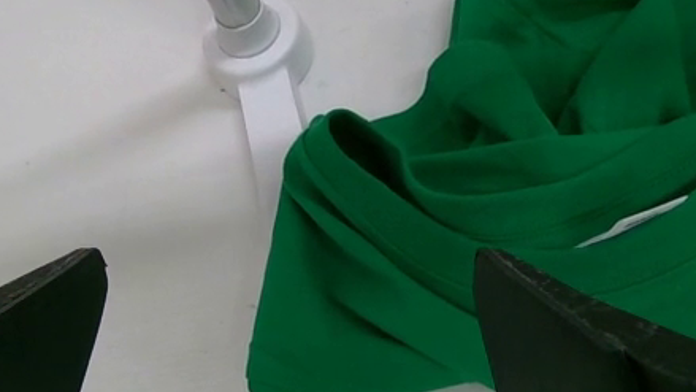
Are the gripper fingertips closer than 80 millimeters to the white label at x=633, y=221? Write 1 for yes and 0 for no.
0
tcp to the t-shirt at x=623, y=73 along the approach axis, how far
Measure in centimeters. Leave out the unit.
11.4
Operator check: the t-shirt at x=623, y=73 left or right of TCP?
right
